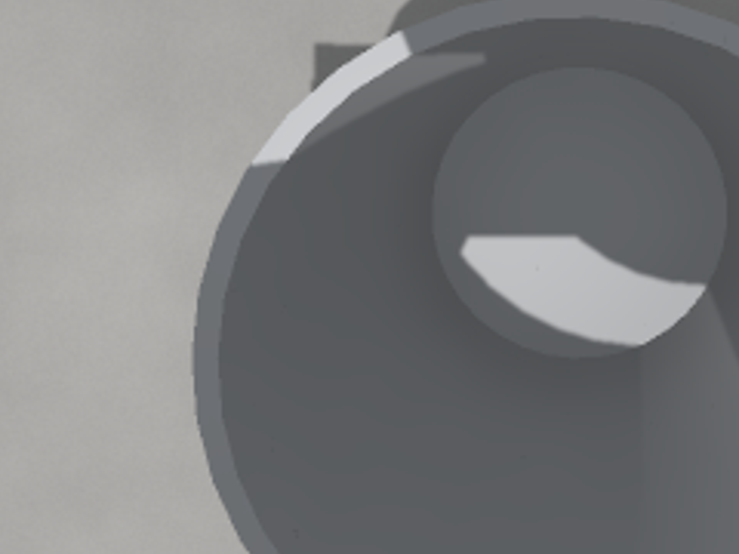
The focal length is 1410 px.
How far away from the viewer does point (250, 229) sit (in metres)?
0.17

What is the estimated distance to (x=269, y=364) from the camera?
18.5cm

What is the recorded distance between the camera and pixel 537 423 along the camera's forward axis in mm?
244

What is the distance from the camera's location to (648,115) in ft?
0.85

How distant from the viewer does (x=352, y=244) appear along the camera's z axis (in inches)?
8.58

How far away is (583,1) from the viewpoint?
0.15m
